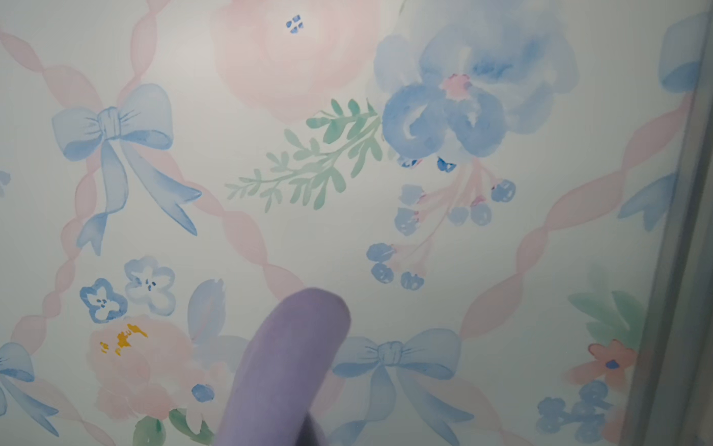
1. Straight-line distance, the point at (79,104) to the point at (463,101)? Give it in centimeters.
37.7 centimetres
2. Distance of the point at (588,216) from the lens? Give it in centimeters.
35.7 centimetres
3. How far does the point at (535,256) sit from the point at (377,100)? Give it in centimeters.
20.4 centimetres
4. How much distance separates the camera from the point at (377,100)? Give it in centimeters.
31.9 centimetres
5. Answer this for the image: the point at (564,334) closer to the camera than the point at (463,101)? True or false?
false
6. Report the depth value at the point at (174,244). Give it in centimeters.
35.3 centimetres
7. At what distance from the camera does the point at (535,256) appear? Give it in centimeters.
36.8 centimetres
